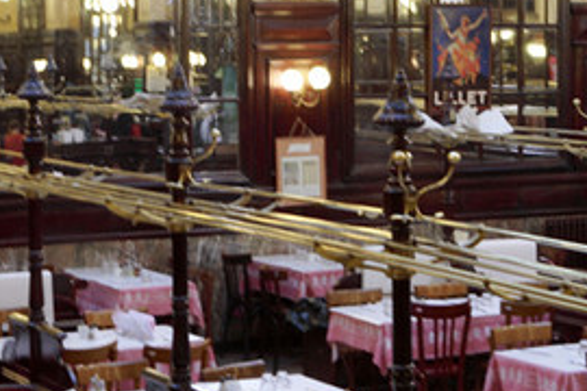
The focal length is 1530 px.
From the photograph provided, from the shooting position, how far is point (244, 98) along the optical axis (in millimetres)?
12951

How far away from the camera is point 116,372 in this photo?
814 cm

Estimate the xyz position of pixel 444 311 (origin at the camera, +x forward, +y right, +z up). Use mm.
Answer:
(9505, 937, -719)

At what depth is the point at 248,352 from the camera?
12.5 metres

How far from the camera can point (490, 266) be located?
4.37 meters

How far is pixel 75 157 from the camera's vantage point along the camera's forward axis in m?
12.9

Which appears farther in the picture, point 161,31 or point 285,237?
point 161,31

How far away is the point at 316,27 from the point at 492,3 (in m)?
1.78

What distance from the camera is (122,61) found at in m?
13.3

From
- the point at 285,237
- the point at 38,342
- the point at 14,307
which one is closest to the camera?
the point at 285,237

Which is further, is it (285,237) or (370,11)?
(370,11)

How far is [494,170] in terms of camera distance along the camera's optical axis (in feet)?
45.1

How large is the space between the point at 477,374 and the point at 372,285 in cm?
166

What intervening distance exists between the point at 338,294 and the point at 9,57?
431cm

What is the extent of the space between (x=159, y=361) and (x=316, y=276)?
330 centimetres

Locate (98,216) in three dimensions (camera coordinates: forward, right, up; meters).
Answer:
(12.49, -1.58, -0.17)

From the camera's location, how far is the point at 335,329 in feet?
33.3

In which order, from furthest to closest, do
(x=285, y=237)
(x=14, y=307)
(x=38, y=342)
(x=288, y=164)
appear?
(x=288, y=164), (x=14, y=307), (x=38, y=342), (x=285, y=237)

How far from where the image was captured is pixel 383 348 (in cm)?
964

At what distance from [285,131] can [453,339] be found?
12.0 ft

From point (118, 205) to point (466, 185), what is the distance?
7.68 meters

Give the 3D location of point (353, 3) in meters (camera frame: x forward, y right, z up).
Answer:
(13.27, 0.52, 1.68)
